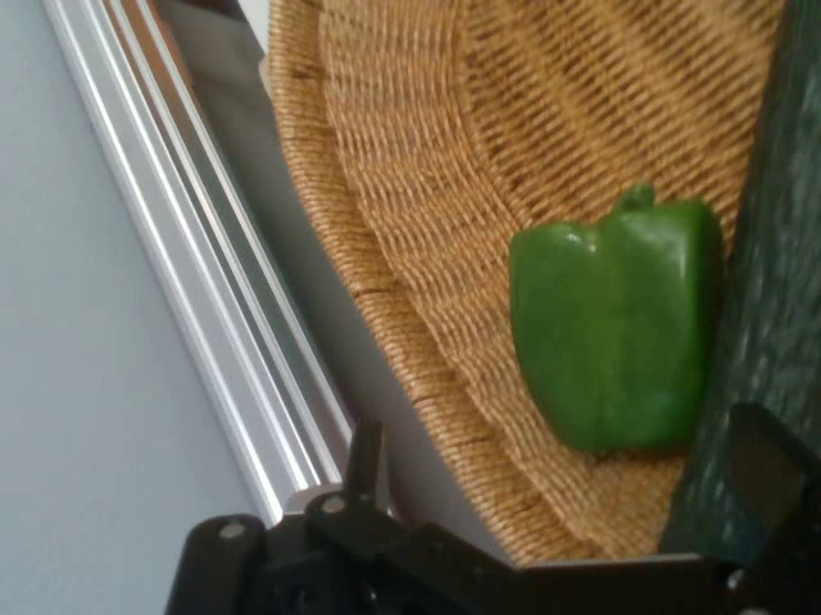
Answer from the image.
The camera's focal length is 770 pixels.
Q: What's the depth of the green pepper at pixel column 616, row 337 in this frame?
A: 22.8cm
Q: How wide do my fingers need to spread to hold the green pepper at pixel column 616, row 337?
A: 5.9cm
